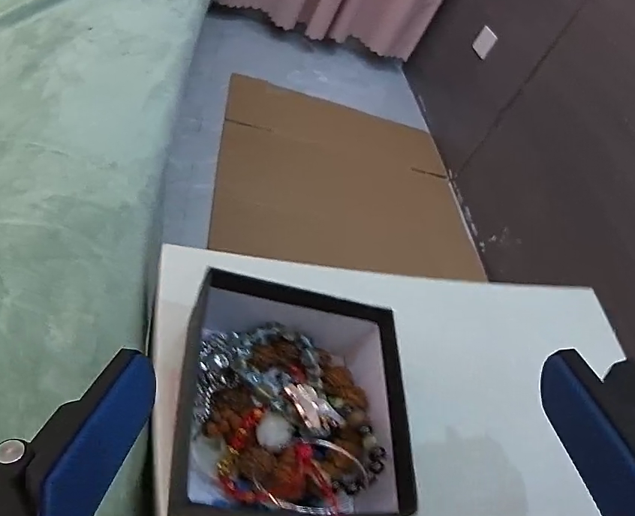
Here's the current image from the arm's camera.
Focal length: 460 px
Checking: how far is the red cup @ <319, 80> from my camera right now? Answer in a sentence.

I don't see the red cup anywhere in the frame.

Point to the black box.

<402, 417>

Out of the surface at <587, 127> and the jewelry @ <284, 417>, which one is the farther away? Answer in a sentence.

The surface at <587, 127>, it's more distant.

